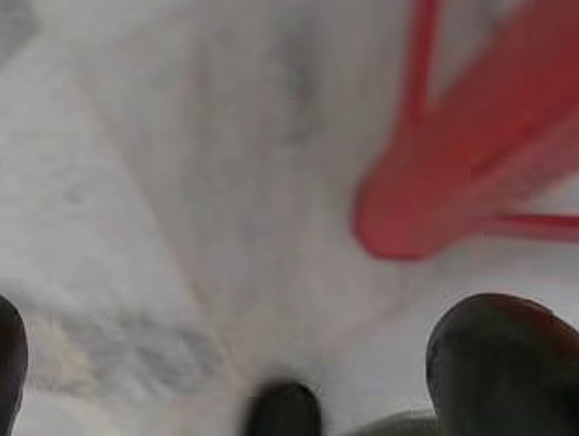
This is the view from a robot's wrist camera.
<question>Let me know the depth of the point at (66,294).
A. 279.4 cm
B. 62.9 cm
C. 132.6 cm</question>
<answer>B</answer>
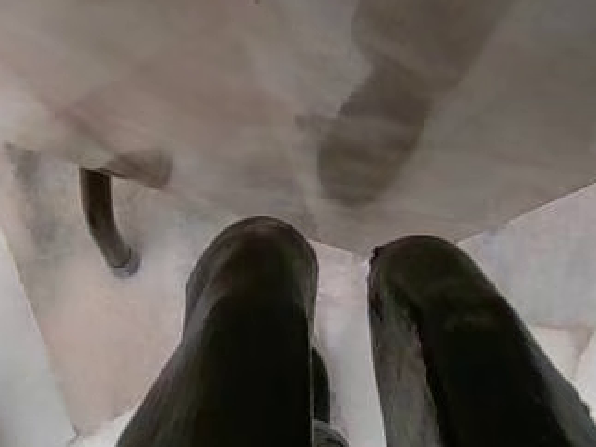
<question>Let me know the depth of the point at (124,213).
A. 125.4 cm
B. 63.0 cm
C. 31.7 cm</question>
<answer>B</answer>
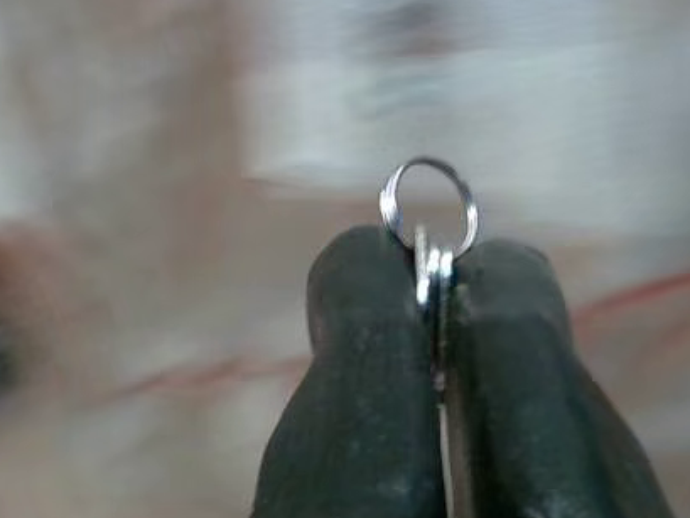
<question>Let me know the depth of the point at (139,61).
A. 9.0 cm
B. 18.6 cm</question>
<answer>B</answer>
